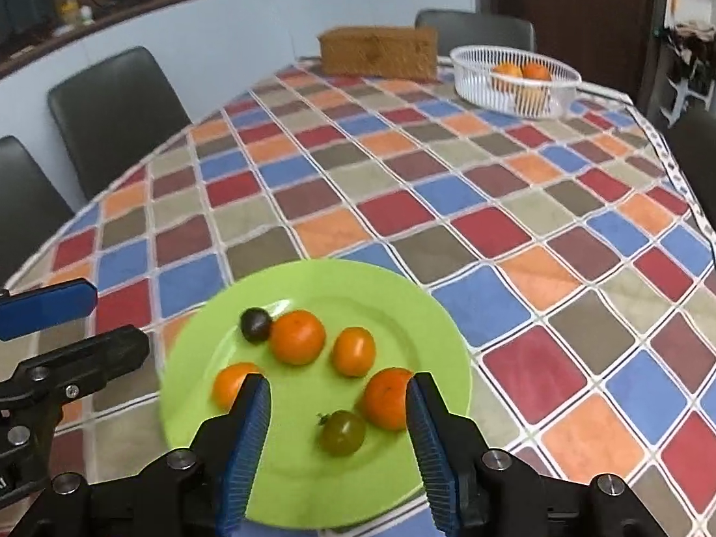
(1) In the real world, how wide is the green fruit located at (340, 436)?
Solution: Roughly 1 inch
